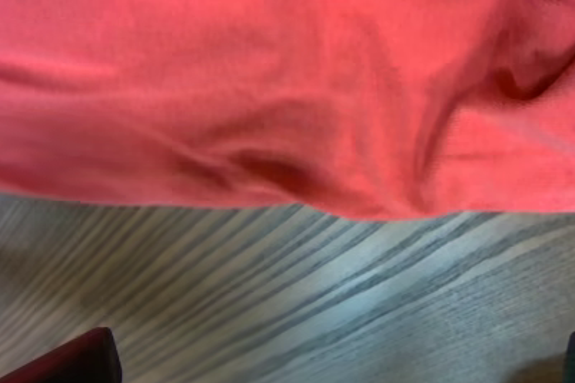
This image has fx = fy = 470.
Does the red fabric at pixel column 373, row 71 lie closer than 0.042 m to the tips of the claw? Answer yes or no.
no

